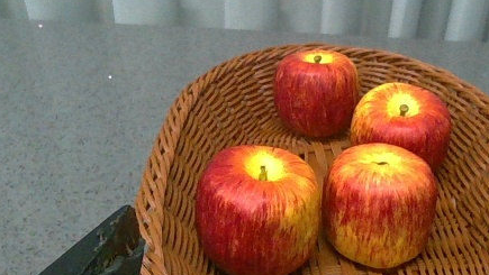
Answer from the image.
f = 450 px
- Along the approach axis, how far is the red-and-yellow apple seen at 316,84 ahead of the jaws in millimeters? No need to be exact.
- Roughly 229 millimeters.
